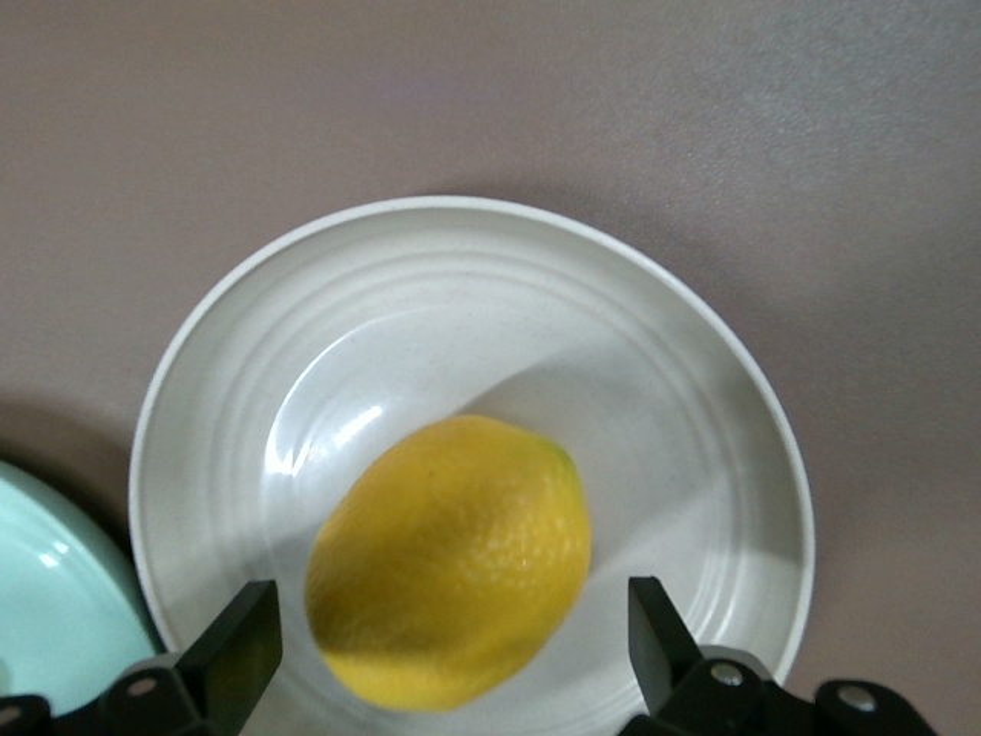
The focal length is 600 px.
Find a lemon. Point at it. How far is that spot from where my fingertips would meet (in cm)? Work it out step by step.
Where the fingertips would meet: at (455, 586), depth ≈ 16.4 cm
Lemon: at (446, 560), depth ≈ 12.5 cm
Ahead = object depth − fingertip depth = 12.5 − 16.4 = -3.9 cm
Right of the fingertips ≈ 0.1 cm
Down from the fingertips ≈ -2.0 cm
Straight-line distance = √(ahead² + right² + down²) = √((-3.9)² + 0.1² + (-2.0)²) = 4.4 cm
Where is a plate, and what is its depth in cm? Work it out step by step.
Position in the image: (459, 261)
Opposite edges: (131, 466), (802, 466)
Size in pixels = 802 − 131 = 671 px
Physical size ≈ 18.7 cm
Depth = focal length × physical size / size in pixels = 600 × 18.7 / 671 = 16.7 cm
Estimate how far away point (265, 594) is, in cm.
14.0
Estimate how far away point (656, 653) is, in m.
0.123
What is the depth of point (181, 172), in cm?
18.7
